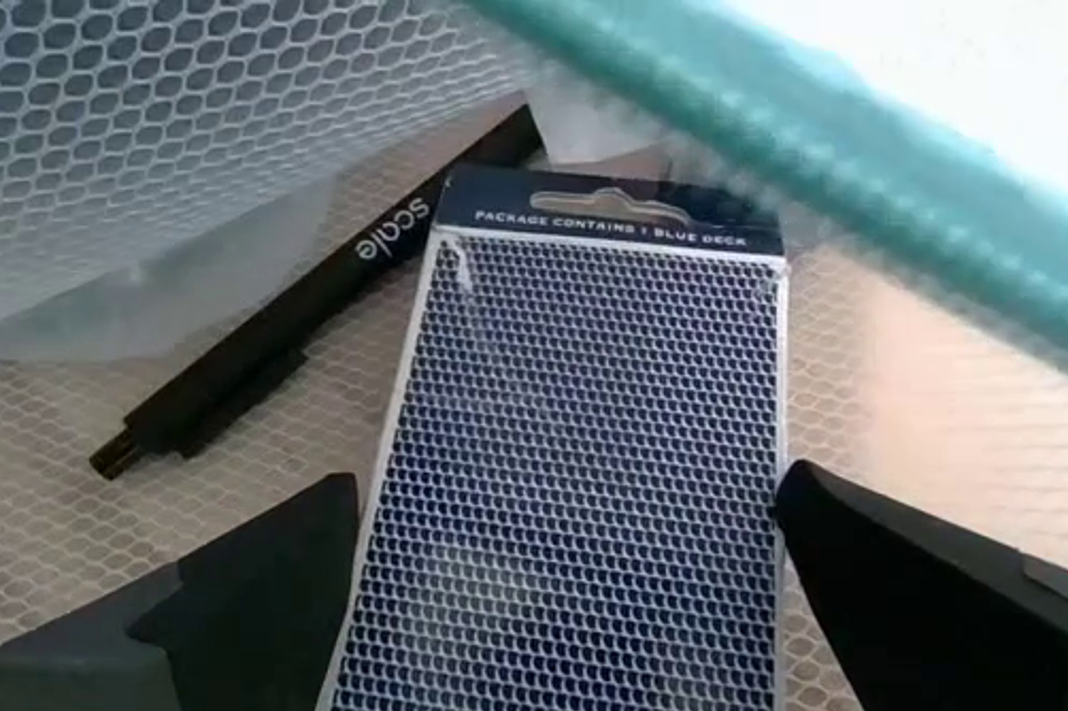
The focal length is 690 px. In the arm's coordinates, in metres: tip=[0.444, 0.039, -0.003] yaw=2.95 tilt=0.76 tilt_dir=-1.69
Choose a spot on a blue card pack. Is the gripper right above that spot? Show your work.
Blue card pack: at (564, 469)
Going straight down, the gripper lands at: (579, 507)
Error right in the image: about -0.002 m
Error up in the image: about 0.007 m
Image right, in the arm's axes = (cos(yaw), sin(yaw)) = (cos(2.95), sin(2.95)) = (-0.982, 0.190)
Image up, in the arm's axes = (-sin(yaw), cos(yaw)) = (-0.190, -0.982)
Move = error right * image right + error up * image up = -0.002 * (-0.982, 0.190) + 0.007 * (-0.190, -0.982) = (0.001, -0.007) m
Goal = tip + move = (0.444, 0.039) + (0.001, -0.007) = (0.445, 0.032) m
Distance to move = sqrt(0.001^2 + (-0.007)^2) = 0.007 m
Lined up (within 0.02 m)? 0.007 < 0.02, so yes
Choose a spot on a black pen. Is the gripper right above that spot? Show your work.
Black pen: at (292, 320)
Going straight down, the gripper lands at: (579, 507)
Error right in the image: about -0.054 m
Error up in the image: about 0.038 m
Image right, in the arm's axes = (cos(yaw), sin(yaw)) = (cos(2.95), sin(2.95)) = (-0.982, 0.190)
Image up, in the arm's axes = (-sin(yaw), cos(yaw)) = (-0.190, -0.982)
Move = error right * image right + error up * image up = -0.054 * (-0.982, 0.190) + 0.038 * (-0.190, -0.982) = (0.046, -0.048) m
Goal = tip + move = (0.444, 0.039) + (0.046, -0.048) = (0.490, -0.009) m
Distance to move = sqrt(0.046^2 + (-0.048)^2) = 0.066 m
Lined up (within 0.02 m)? 0.066 >= 0.02, so no
